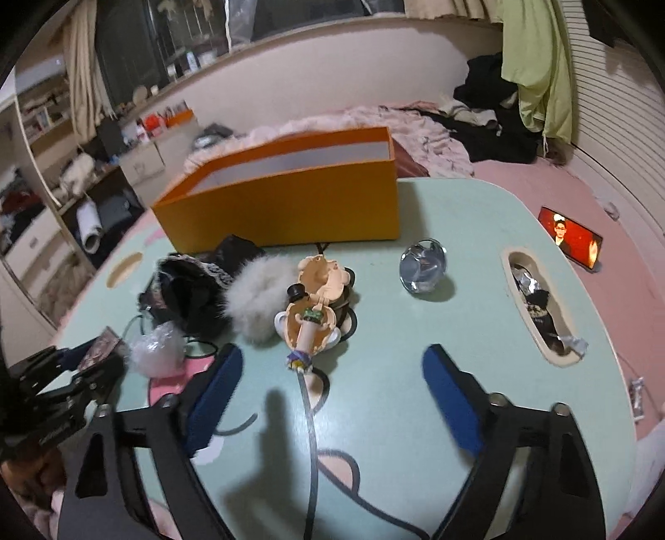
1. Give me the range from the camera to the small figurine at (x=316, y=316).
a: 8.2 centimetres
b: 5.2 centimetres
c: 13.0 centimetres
c
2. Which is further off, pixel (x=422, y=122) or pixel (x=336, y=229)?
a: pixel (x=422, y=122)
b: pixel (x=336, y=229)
a
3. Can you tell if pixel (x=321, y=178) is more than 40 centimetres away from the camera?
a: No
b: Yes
a
